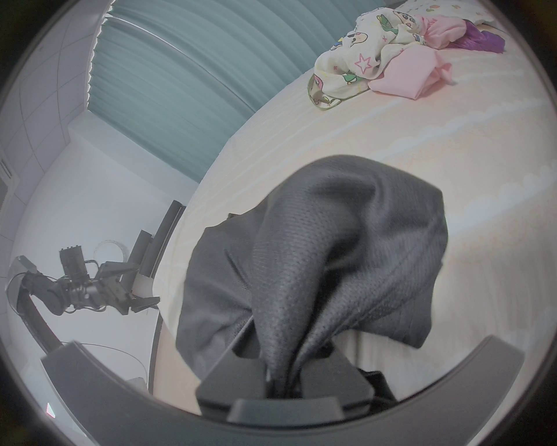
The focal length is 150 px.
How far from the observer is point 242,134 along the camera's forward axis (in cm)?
73.7

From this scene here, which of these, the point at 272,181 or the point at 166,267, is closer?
the point at 272,181

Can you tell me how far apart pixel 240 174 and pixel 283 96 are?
22.78 inches

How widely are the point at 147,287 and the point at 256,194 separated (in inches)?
97.04

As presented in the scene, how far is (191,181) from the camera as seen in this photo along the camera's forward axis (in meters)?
2.245

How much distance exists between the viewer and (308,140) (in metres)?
0.200

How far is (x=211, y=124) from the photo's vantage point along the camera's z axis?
1446mm

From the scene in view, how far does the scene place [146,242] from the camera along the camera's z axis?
1.652 m

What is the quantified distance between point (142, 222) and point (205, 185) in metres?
2.074

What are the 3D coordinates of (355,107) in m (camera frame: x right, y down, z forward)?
(0.107, -0.160, 0.161)

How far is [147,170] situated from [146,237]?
1012 millimetres

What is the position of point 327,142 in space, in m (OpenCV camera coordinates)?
(0.061, -0.101, 0.168)

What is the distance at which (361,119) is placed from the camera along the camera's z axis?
142 mm

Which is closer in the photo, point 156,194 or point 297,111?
point 297,111

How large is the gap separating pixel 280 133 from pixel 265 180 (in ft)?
0.498

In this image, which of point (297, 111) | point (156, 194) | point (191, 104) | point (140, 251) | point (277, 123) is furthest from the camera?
point (156, 194)

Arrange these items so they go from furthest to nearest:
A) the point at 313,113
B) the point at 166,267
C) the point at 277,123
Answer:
the point at 166,267 → the point at 277,123 → the point at 313,113

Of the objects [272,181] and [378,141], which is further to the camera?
[272,181]

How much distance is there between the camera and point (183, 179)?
7.079 feet

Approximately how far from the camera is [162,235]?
1846 millimetres

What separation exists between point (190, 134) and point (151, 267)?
1824 millimetres

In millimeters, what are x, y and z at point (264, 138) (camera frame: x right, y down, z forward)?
(-38, -236, 381)

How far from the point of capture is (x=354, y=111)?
0.518 feet
